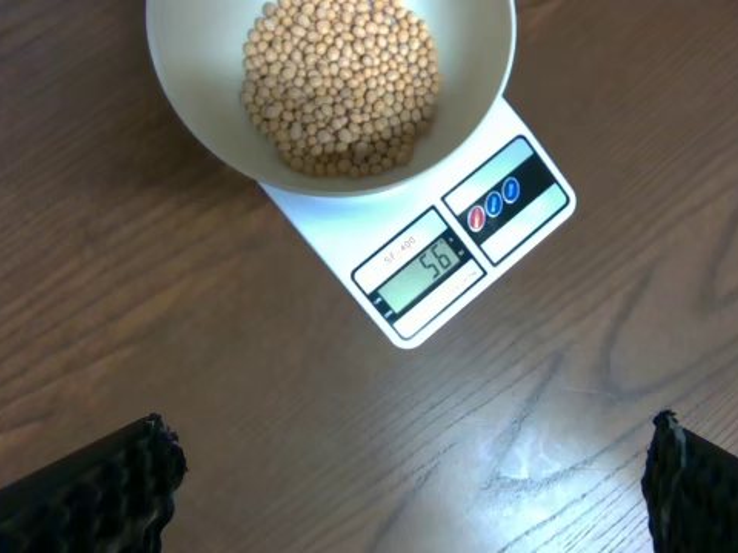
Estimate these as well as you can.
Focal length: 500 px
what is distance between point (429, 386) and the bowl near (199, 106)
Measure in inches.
My estimate is 8.1 in.
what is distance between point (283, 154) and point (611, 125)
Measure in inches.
My estimate is 8.7 in.
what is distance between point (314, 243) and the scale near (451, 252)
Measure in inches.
My estimate is 3.3 in.
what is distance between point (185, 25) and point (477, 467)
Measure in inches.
My estimate is 11.8 in.
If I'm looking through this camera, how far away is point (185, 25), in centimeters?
Estimated at 25.0 cm.
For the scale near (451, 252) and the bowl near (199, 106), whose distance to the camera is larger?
The scale is the more distant one.
